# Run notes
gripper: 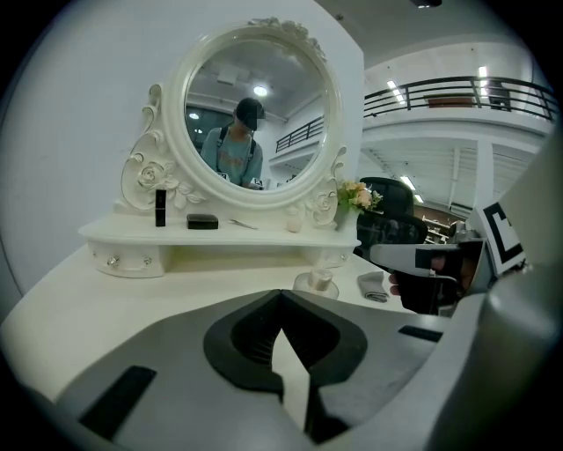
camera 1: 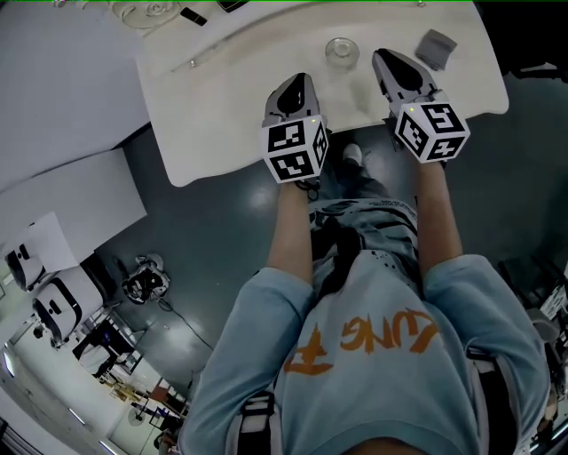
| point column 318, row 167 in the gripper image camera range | 0.41 meters |
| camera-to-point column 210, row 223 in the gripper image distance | 0.26 meters |
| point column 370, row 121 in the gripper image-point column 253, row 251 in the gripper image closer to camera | point column 253, row 251 in the gripper image |
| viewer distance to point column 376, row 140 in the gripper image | 1.85 meters |
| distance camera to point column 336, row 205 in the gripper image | 0.47 meters |
